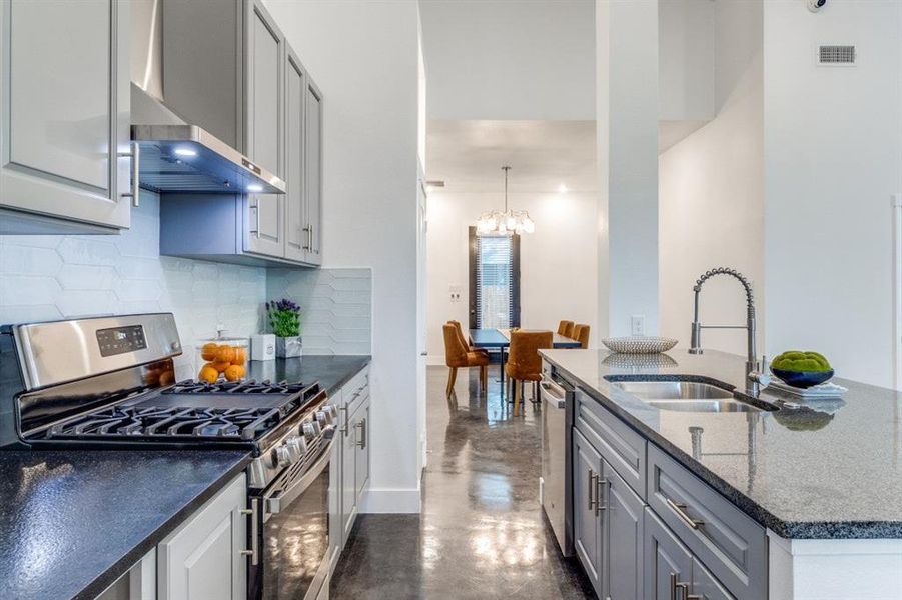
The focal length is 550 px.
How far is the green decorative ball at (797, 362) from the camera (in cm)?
175.7
